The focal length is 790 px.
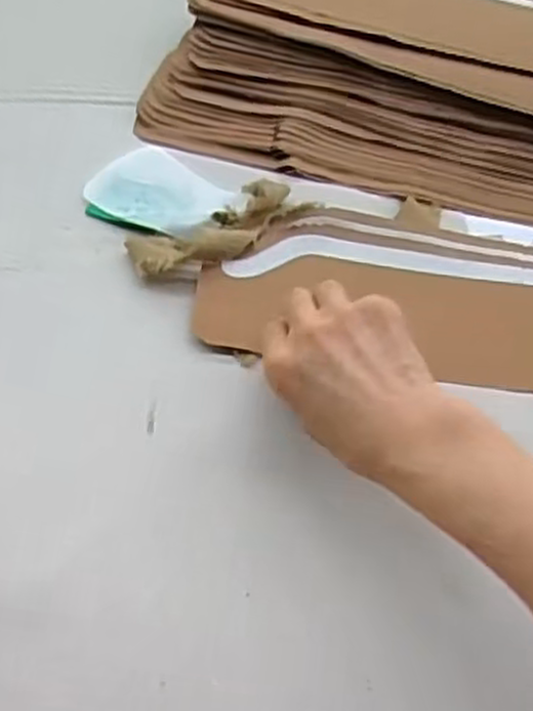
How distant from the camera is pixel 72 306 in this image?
0.488 metres

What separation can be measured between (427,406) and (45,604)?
0.203 metres

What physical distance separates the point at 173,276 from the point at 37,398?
115mm

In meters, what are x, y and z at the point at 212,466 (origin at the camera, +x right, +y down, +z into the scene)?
(-0.029, 0.060, 0.422)

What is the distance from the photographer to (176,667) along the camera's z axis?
1.158 ft

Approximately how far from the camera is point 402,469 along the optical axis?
354 mm

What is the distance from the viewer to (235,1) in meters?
0.630

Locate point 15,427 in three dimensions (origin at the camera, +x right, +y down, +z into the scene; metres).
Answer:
(-0.137, 0.040, 0.433)

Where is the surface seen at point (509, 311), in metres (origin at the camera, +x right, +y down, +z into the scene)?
(0.157, -0.028, 0.515)

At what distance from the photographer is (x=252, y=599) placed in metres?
0.377

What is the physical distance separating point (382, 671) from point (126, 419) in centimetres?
19.1

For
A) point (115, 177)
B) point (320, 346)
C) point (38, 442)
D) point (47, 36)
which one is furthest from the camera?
point (47, 36)

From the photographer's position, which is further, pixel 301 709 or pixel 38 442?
pixel 38 442

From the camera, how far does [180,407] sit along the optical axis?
0.445m

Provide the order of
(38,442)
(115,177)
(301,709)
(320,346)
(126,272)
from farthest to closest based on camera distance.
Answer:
(115,177)
(126,272)
(38,442)
(320,346)
(301,709)

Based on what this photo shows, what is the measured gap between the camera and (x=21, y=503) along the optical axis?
401mm

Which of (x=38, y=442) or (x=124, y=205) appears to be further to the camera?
(x=124, y=205)

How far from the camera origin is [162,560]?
38.6cm

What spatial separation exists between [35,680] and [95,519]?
83mm

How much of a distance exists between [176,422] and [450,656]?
0.188 metres

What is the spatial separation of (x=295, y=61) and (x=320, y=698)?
461 millimetres

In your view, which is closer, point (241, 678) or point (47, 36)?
point (241, 678)

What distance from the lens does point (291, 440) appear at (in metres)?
0.440
